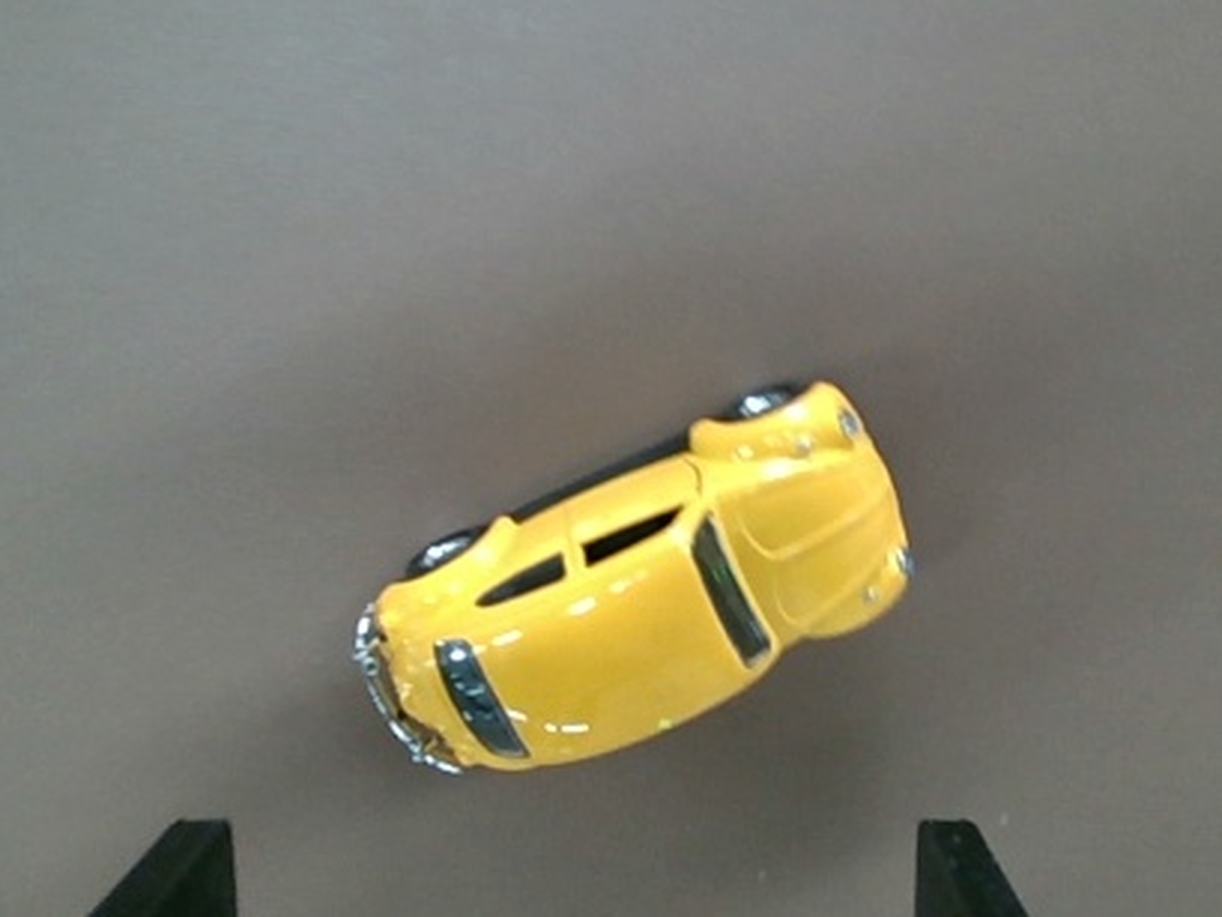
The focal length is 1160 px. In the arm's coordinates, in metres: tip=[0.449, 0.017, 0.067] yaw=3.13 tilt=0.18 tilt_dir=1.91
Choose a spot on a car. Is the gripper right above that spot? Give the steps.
Car: pixel (560, 631)
Spot straight below the gripper: (577, 688)
Gap right in the image ~ -0.002 m
Gap up in the image ~ 0.011 m
Image right, in the arm's axes = (cos(yaw), sin(yaw)) = (cos(3.13), sin(3.13)) = (-1.000, 0.012)
Image up, in the arm's axes = (-sin(yaw), cos(yaw)) = (-0.012, -1.000)
Move = gap right * image right + gap up * image up = -0.002 * (-1.000, 0.012) + 0.011 * (-0.012, -1.000) = (0.002, -0.011) m
Target = tip + move = (0.449, 0.017) + (0.002, -0.011) = (0.451, 0.006) m
Length of the move = sqrt(0.002**2 + (-0.011)**2) = 0.011 m
Lined up (within 0.02 m)? 0.011 < 0.02, so yes
